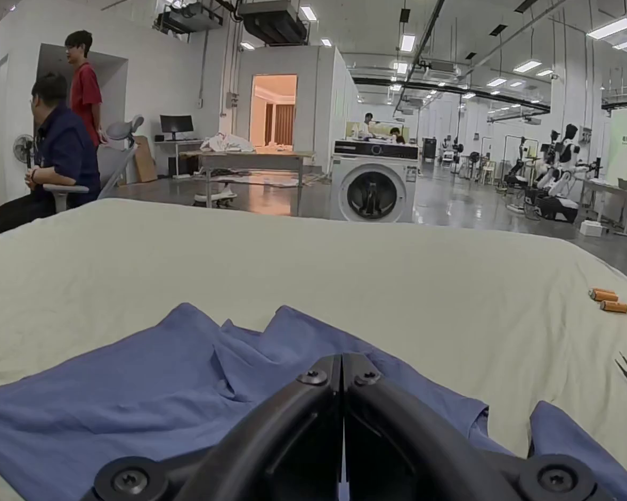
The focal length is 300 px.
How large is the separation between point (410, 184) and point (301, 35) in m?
5.804

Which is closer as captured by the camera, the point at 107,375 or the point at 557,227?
the point at 107,375

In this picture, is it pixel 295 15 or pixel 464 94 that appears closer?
pixel 295 15

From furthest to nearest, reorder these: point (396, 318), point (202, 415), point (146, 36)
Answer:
1. point (146, 36)
2. point (396, 318)
3. point (202, 415)

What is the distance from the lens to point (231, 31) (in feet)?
18.401

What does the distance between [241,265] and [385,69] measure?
8.807 m

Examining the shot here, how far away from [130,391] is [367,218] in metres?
1.980

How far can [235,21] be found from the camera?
209.81 inches

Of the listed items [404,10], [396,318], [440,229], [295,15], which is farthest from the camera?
[404,10]

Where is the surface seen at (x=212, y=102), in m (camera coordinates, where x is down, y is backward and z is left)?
(-3.254, -6.069, 2.348)

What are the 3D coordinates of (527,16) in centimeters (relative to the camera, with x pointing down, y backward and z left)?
(-633.8, -507.0, -566.9)

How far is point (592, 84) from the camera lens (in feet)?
13.085

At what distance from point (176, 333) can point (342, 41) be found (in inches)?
369.10

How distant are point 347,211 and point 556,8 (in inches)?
250.18

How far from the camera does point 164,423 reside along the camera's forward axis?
0.266m

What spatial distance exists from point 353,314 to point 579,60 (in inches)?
311.00

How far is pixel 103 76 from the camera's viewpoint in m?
4.305

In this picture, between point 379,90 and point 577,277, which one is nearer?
point 577,277

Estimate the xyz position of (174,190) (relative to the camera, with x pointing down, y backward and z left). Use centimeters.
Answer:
(-94.3, -467.5, 232.3)

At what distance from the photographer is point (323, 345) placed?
396 millimetres

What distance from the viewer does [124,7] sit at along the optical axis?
5.328 metres

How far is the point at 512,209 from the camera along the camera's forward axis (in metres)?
4.316

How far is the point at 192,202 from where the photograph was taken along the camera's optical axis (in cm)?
386.3
